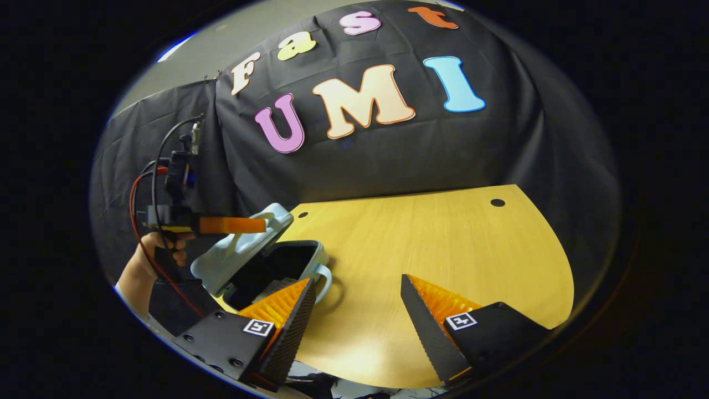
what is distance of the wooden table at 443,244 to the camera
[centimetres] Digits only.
44.0
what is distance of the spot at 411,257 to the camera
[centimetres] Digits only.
43.3
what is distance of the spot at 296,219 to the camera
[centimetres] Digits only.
85.2
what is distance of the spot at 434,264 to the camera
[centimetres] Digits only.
38.7
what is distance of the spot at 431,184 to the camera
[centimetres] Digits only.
71.0
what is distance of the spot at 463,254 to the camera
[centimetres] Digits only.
37.8
